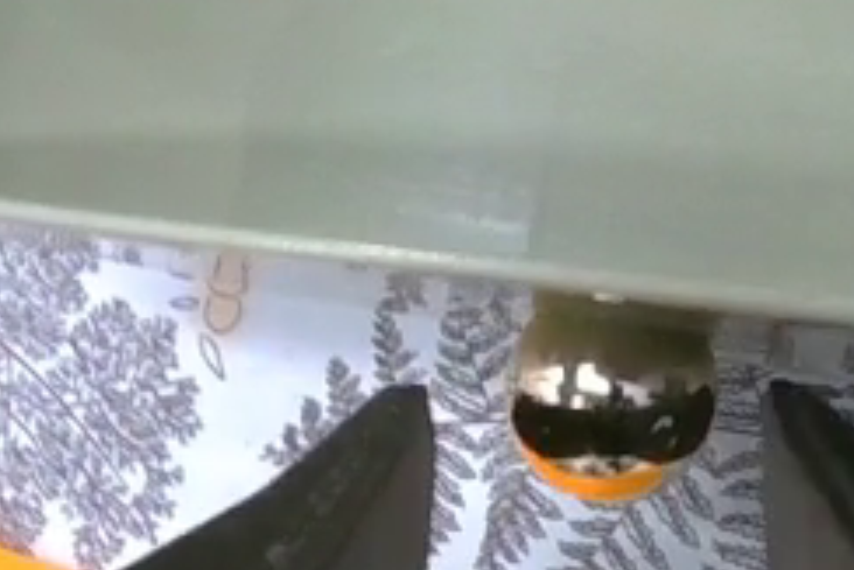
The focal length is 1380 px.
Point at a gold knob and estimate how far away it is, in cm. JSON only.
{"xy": [610, 375], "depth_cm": 13.8}
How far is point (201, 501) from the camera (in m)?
0.239
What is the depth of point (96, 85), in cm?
18.6
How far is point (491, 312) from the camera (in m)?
0.222
